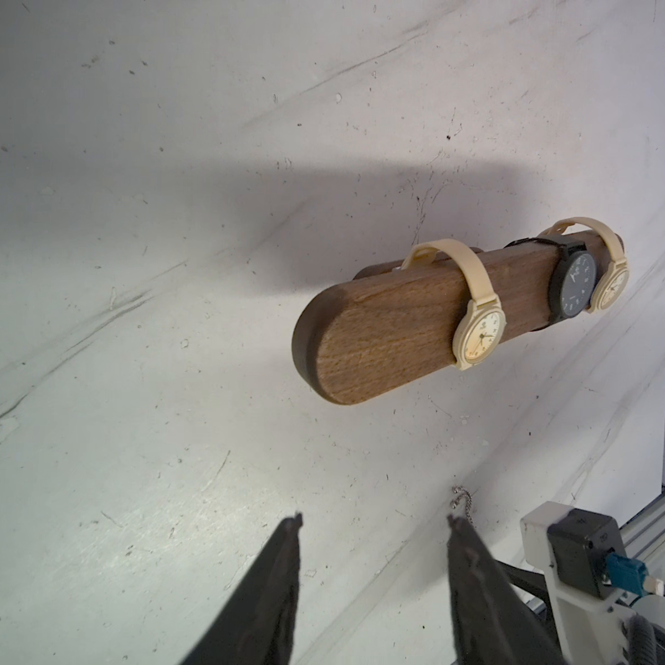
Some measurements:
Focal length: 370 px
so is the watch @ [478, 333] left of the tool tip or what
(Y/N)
N
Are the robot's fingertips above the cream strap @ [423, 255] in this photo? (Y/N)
N
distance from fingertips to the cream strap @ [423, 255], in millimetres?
143 millimetres
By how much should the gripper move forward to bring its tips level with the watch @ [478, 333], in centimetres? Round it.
10 centimetres
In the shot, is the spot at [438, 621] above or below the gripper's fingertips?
below
